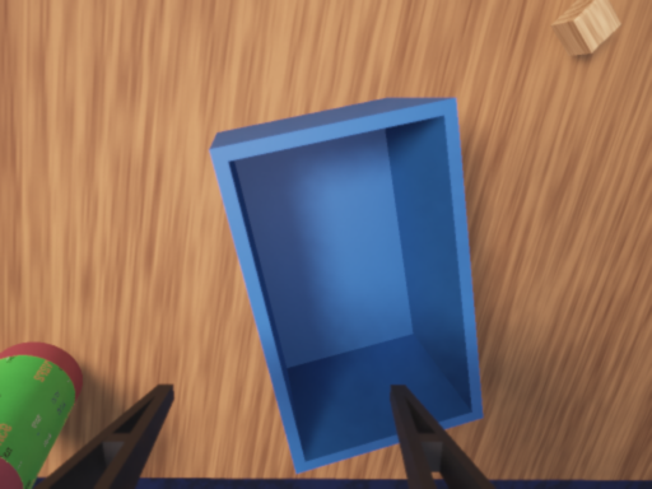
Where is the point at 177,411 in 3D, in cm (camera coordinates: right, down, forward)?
(-9.5, 10.7, 29.4)

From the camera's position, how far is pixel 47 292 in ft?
0.839

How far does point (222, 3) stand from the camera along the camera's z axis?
0.751ft

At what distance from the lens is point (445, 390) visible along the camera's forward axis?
0.249 m

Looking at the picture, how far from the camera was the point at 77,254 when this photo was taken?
0.252 m

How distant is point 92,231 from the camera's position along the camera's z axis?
0.250 m

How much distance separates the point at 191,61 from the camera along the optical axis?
0.234 m

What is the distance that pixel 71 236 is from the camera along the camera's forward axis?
0.817 feet

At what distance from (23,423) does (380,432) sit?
167mm

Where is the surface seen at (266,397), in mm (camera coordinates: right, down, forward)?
(-39, 101, 303)

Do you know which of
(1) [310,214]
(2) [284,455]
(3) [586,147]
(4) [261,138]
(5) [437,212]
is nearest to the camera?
(4) [261,138]

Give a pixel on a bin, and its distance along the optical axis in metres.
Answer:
[355, 268], 0.283 metres

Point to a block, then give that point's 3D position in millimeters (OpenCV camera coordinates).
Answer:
(586, 26), at (139, -117, 245)

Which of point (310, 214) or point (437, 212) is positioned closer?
point (437, 212)

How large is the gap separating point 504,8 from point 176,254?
9.06 inches

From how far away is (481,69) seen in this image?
26.4cm

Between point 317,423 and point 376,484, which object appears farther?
point 376,484

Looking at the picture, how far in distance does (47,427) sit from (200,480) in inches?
55.53

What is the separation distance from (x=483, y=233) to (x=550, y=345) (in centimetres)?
10.9
